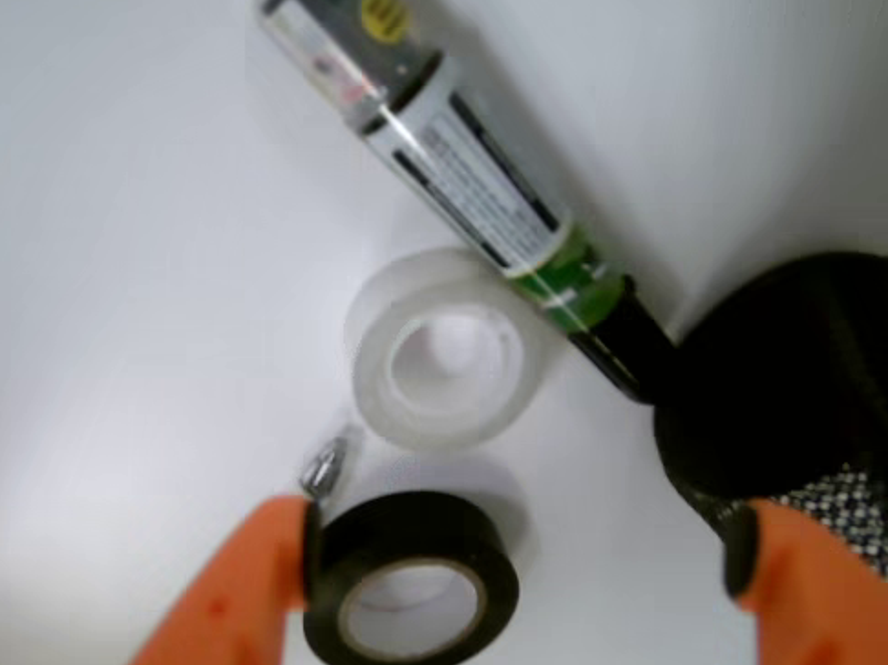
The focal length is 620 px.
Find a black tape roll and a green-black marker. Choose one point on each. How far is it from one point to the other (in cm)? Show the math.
Black tape roll: pixel (368, 636), depth ≈ 18.7 cm
Green-black marker: pixel (335, 19), depth ≈ 10.3 cm
Offset across the image ≈ 13.9 cm
Depth offset = 18.7 - 10.3 = 8.4 cm
Distance = sqrt(offset across the image^2 + depth offset^2) = sqrt(13.9^2 + 8.4^2) = 16.2 cm
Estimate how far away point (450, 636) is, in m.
0.19
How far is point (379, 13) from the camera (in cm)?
10.5
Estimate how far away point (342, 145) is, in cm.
13.1
